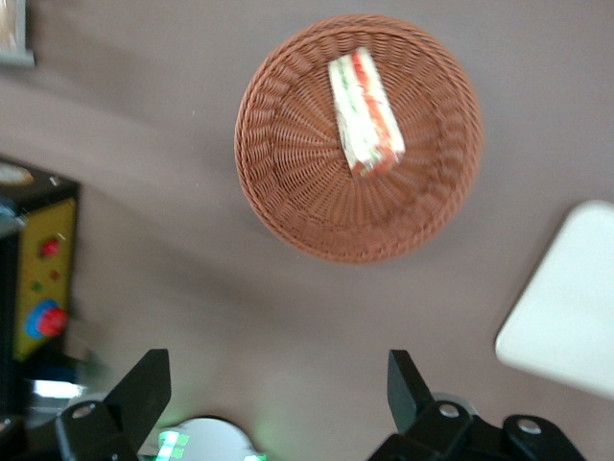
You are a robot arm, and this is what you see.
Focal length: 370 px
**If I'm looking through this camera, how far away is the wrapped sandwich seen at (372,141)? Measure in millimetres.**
377 mm

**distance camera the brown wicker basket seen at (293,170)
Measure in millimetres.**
504 mm

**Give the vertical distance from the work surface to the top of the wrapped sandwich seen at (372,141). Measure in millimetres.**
128 mm

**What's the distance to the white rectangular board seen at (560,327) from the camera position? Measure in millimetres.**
559 mm

